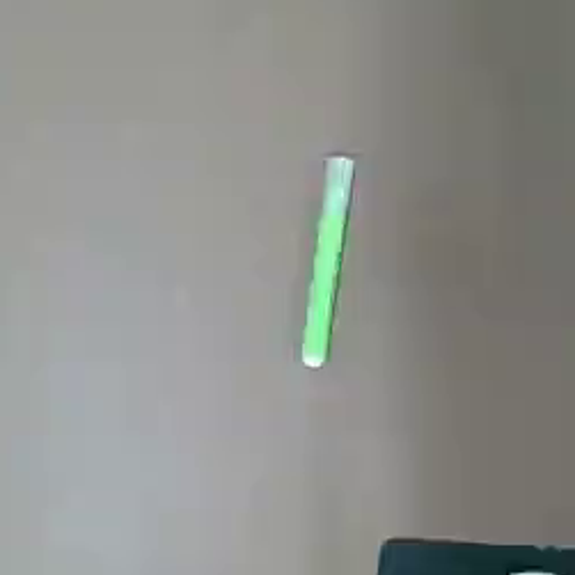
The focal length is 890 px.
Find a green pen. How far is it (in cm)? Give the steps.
Pixel: (337, 168)
Opposite edges: (313, 368), (341, 156)
Size in pixels = sqrt((341 - 313)^2 + (368 - 156)^2) = 214 px
True size ≈ 13.6 cm
Distance from the camera = focal length * true size / size in pixels = 890 * 13.6 / 214 = 56.6 cm
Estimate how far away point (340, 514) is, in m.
0.603
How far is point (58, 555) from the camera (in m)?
0.605
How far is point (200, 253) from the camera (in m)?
0.572
